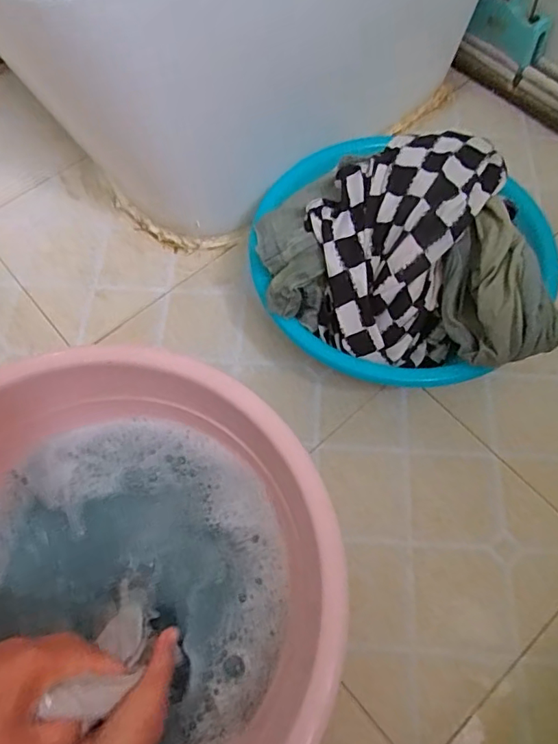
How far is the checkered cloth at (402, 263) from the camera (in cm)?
57.0
